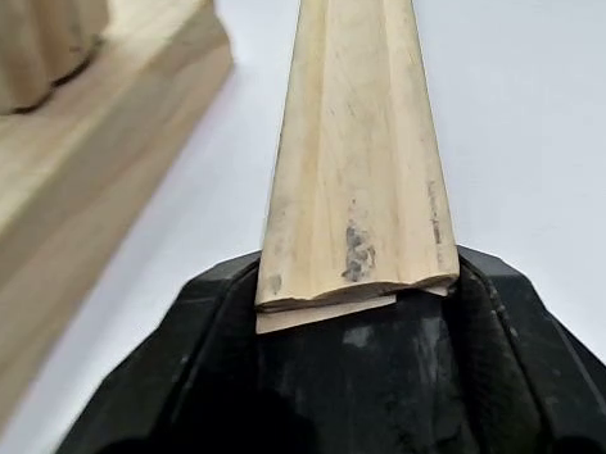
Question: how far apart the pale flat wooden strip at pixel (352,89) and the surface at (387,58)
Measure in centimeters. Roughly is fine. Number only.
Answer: 2

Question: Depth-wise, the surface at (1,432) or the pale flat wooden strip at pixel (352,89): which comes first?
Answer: surface at (1,432)

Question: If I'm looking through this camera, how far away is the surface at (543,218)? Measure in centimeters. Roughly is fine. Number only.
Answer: 11

